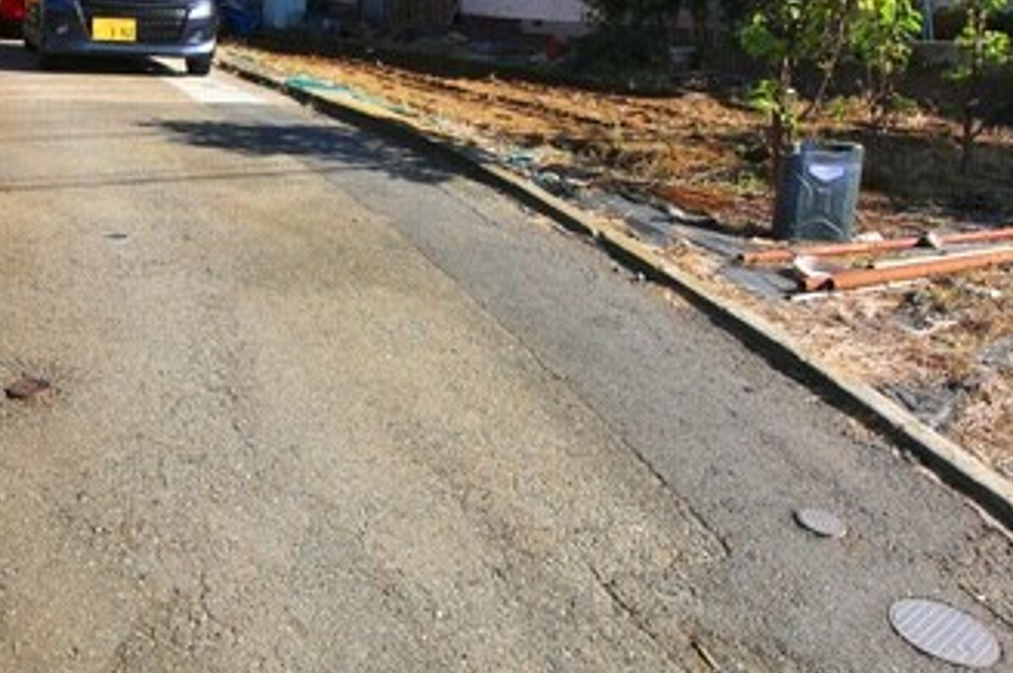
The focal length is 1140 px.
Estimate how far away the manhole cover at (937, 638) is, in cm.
304.7
